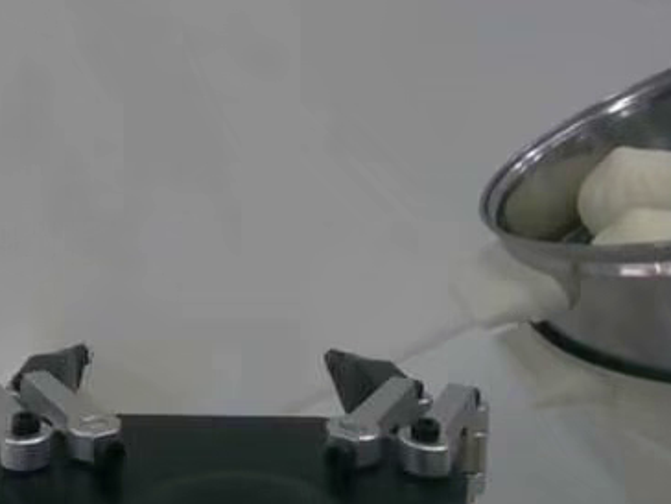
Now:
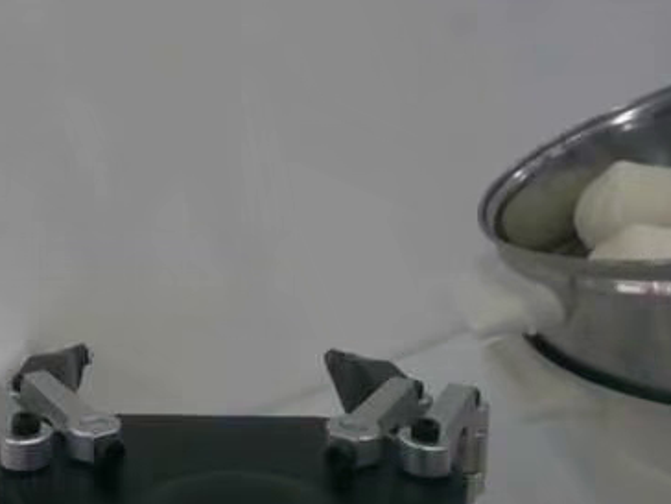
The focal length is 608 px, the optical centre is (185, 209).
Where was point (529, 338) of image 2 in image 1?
[536, 326]
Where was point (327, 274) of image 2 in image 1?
[337, 274]
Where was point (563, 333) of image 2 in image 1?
[568, 319]
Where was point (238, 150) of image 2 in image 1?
[243, 156]
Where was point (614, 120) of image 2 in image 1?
[612, 107]
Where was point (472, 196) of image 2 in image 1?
[474, 192]
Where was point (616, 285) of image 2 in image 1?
[619, 269]
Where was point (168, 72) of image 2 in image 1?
[171, 83]
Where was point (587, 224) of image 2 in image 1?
[589, 211]
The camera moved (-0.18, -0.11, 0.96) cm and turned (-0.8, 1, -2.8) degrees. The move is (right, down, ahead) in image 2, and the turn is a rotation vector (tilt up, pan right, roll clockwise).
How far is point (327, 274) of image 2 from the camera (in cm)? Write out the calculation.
Match in image 1: (337, 274)
Lens distortion: small
Without the rotation = (337, 274) rotated by (0.8, -1, 2.8) degrees = (322, 272)
Parallax in x = 322 - 327 = -5 px, too small to triangulate
Depth ≈ 69.2 cm
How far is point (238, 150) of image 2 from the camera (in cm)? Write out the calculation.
Match in image 1: (243, 156)
Lens distortion: small
Without the rotation = (243, 156) rotated by (0.8, -1, 2.8) degrees = (235, 150)
Parallax in x = 235 - 238 = -3 px, too small to triangulate
Depth ≈ 68.0 cm
